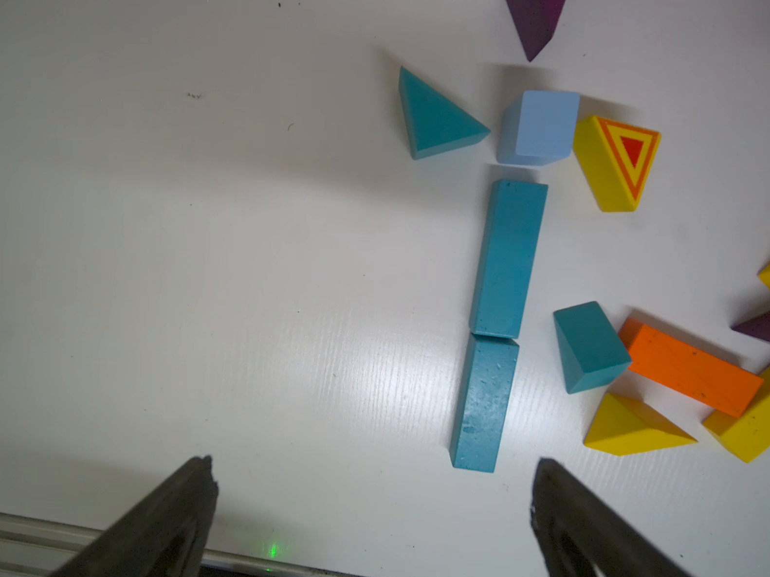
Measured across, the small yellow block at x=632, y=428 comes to 1.2 inches.
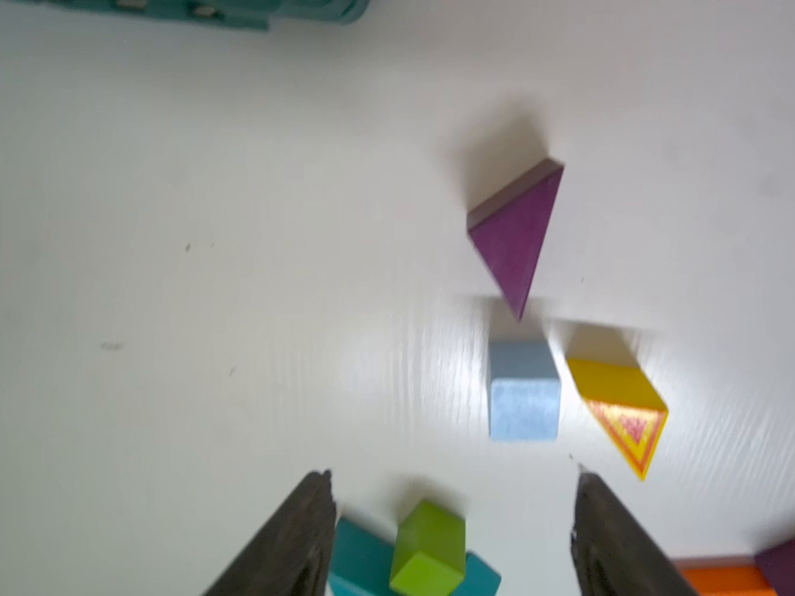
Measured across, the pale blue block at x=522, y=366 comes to 1.1 inches.
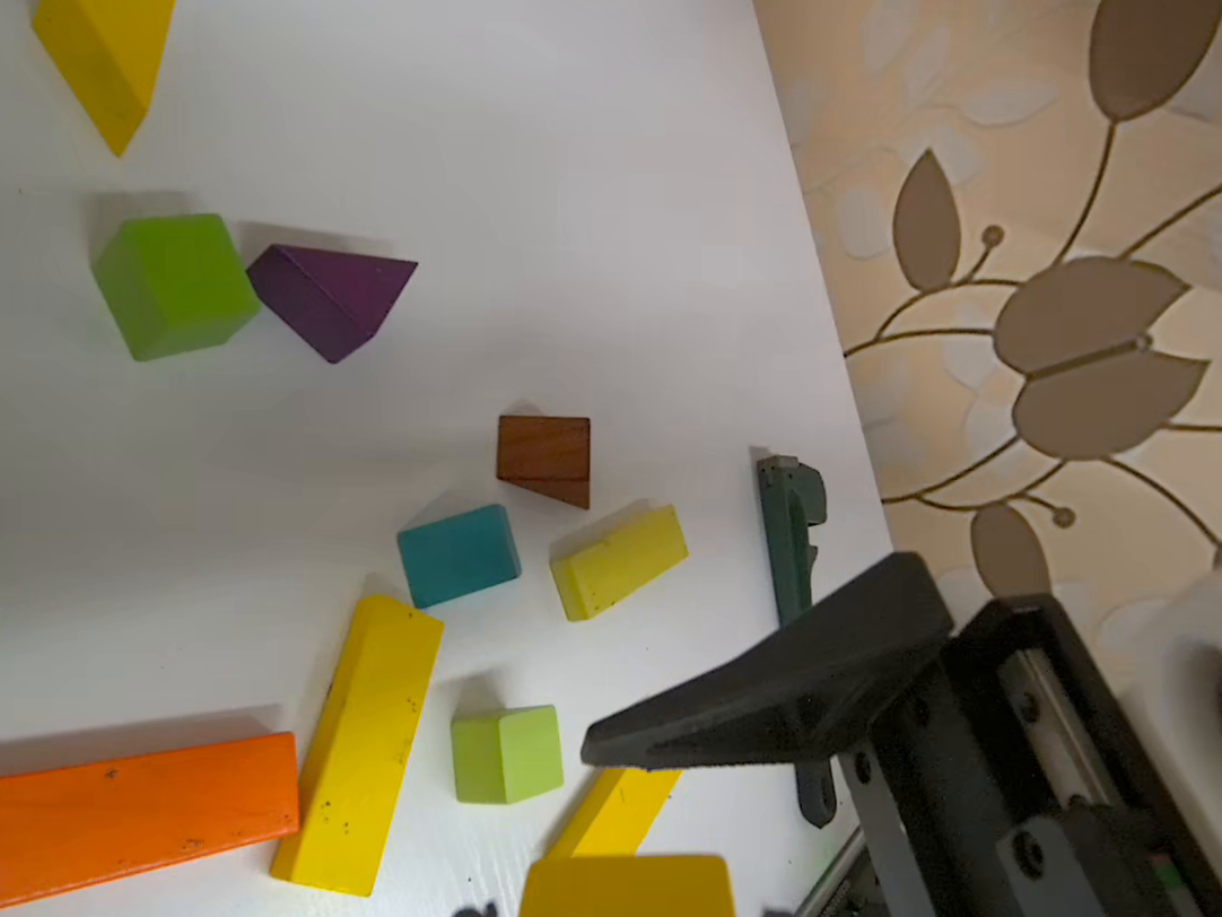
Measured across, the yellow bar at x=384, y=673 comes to 1.2 inches.
